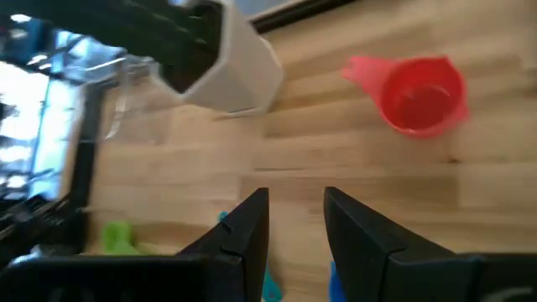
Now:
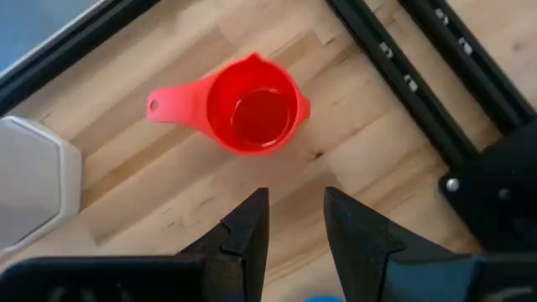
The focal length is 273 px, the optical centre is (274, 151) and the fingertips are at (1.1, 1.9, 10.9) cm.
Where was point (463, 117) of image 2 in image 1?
out of view
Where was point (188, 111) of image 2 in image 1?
[370, 80]
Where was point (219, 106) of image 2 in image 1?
[394, 86]
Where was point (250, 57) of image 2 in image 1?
[441, 58]
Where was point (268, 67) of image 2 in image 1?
[451, 72]
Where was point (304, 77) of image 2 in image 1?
[480, 92]
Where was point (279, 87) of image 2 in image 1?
[451, 92]
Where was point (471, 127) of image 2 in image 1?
out of view
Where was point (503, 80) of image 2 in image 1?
out of view
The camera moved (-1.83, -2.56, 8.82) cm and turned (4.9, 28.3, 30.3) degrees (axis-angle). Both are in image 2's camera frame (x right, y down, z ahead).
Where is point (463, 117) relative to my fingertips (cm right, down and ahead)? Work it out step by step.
In image 1: out of view, so can't triangulate
Depth by eye ≈ 24.3 cm
Right of the camera ≈ 17.1 cm
Down from the camera ≈ -3.2 cm
Offset = (right, down, depth) − fingertips = (17.1, -3.2, 24.3) − (1.1, 1.9, 10.9) = (16.0, -5.1, 13.4) cm
Between the fingers? no
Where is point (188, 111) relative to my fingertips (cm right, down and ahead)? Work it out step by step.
In image 1: (370, 80)
Lens distortion: small, but there's too little parallax to triangulate reliably
Depth by eye ≈ 22.9 cm
Right of the camera = (x − centre x) × depth / focal length = (188 − 274) × 22.9 / 273 = -7.2 cm
Down from the camera = (y − centre y) × depth / focal length = (111 − 151) × 22.9 / 273 = -3.4 cm
Offset = (right, down, depth) − fingertips = (-7.2, -3.4, 22.9) − (1.1, 1.9, 10.9) = (-8.3, -5.3, 12.0) cm
Between the fingers? no
